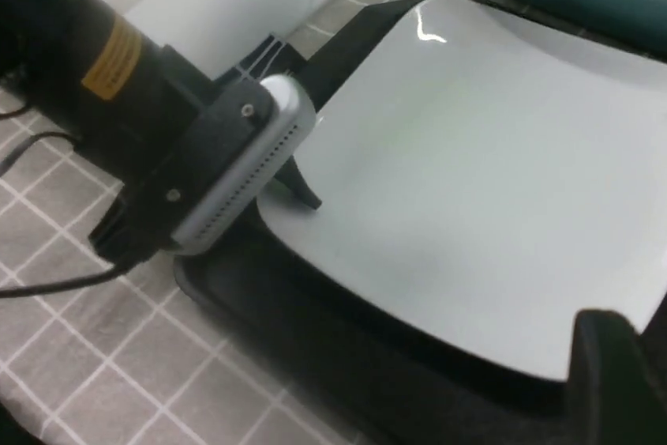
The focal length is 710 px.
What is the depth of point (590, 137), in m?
0.468
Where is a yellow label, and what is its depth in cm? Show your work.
Position in the image: (109, 74)
Edges: (97, 95), (133, 28)
Size in the image = sqrt((133 - 97)^2 + (95 - 28)^2) = 76 px
Physical size ≈ 3.5 cm
Distance = focal length * physical size / size in the image = 710 * 3.5 / 76 = 32.7 cm
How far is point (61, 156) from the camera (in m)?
0.497
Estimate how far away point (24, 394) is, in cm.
39.9
